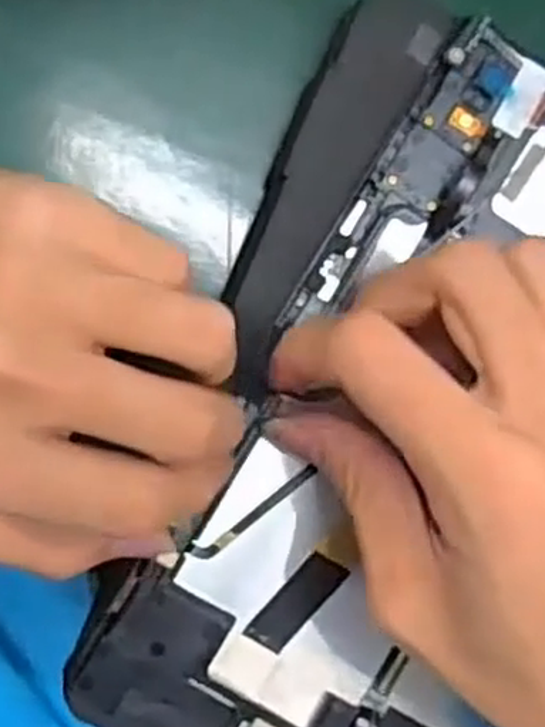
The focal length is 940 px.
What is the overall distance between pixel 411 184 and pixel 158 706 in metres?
0.18

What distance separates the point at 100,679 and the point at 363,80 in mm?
199

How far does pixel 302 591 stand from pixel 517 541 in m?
0.09

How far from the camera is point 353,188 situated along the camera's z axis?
29.2cm

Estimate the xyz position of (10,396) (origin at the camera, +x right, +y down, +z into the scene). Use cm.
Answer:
(-5.9, 0.7, 20.9)

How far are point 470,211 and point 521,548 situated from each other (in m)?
0.11

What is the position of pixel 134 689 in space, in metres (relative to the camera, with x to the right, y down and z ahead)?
(-0.042, 0.098, 0.285)

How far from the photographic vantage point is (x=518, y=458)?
0.23 m

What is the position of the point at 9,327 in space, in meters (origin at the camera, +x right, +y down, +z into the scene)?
(-0.059, -0.008, 0.209)

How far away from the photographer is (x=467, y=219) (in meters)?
0.29

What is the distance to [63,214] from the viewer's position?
0.23m

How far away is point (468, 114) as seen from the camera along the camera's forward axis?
0.967ft

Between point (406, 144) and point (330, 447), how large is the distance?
3.80 inches

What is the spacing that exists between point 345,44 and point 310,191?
47 millimetres

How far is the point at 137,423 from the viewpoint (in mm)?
220

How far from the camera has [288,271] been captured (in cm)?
29.1

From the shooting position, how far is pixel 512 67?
0.29 m

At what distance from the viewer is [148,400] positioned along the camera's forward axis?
221mm
